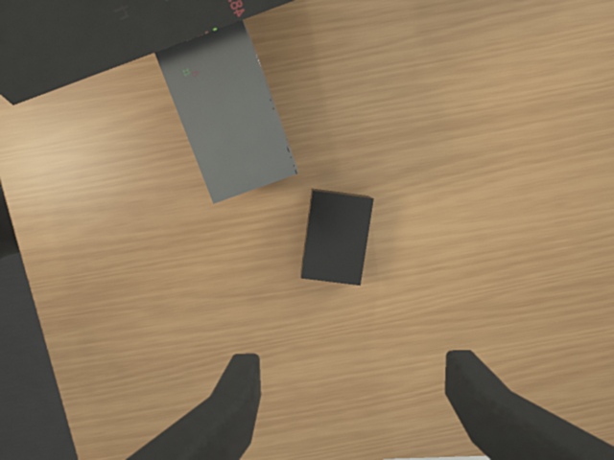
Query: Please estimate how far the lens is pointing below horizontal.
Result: 81°
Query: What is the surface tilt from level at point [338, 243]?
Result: 0°
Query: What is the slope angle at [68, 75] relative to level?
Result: 56°
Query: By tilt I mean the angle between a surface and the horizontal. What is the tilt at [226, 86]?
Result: 0°
